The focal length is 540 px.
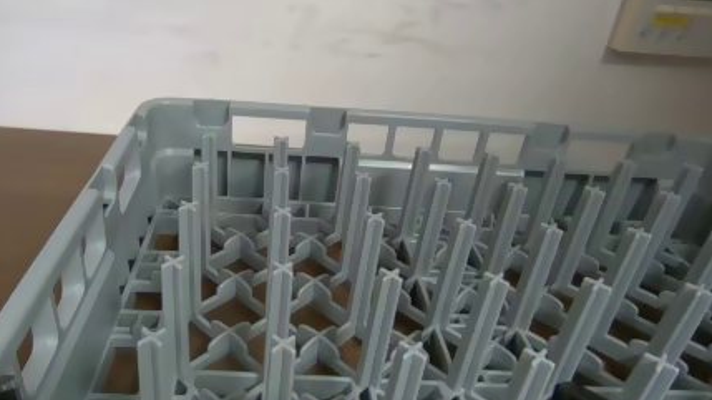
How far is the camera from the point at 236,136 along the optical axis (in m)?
0.501

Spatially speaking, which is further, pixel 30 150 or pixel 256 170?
pixel 30 150

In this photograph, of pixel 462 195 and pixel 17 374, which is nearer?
pixel 17 374

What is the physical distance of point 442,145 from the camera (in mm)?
511

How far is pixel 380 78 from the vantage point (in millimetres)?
618

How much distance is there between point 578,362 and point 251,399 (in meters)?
0.185

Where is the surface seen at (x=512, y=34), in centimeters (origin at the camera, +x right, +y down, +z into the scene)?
(16.8, -18.2, 62.0)

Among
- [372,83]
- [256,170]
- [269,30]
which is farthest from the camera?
[372,83]

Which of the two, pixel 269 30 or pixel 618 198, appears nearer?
pixel 618 198

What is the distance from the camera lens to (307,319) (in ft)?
1.160

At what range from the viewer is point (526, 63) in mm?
639

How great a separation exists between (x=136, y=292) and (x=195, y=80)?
0.311 m

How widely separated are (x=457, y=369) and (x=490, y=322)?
0.037m

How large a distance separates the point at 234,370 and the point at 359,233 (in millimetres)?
131

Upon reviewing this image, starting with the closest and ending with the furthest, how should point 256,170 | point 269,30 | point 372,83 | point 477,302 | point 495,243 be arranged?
point 477,302
point 495,243
point 256,170
point 269,30
point 372,83

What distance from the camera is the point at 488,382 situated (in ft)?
1.050

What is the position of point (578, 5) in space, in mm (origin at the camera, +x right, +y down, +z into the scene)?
(236, -209, 618)

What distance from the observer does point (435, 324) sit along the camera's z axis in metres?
0.353

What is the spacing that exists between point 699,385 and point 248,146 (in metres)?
0.355

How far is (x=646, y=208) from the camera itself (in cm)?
52.3

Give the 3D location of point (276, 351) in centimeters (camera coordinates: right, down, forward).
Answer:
(-3.3, 6.1, 21.5)

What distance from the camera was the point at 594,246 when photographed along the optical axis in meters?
0.476

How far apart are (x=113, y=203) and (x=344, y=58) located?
1.164 feet
